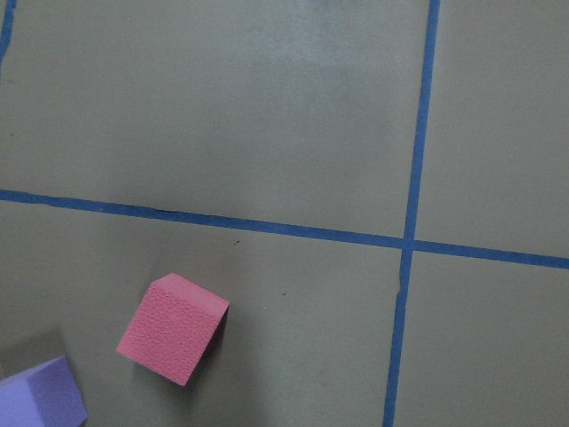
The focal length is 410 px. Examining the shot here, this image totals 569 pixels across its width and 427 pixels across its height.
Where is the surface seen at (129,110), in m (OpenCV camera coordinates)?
(-0.145, -0.094, 0.381)

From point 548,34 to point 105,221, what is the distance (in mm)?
451

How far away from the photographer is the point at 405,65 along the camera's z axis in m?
0.39

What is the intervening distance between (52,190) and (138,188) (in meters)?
0.08

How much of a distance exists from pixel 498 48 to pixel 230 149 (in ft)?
0.88

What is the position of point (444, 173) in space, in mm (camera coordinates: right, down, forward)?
(148, -36, 383)

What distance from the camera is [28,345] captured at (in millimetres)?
375

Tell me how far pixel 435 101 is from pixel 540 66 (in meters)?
0.11

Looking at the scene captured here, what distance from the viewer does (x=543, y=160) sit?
38.4 centimetres

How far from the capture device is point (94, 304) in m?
0.38

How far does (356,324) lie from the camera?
0.38 meters

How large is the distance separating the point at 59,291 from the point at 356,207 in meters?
0.28

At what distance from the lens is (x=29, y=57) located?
38.2 cm

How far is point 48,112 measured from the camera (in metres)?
0.38

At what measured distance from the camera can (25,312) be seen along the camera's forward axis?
14.78 inches

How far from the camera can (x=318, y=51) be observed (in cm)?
38.5

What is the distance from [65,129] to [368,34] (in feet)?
0.97

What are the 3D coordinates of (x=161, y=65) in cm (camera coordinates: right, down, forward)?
(-11.6, -13.7, 38.3)
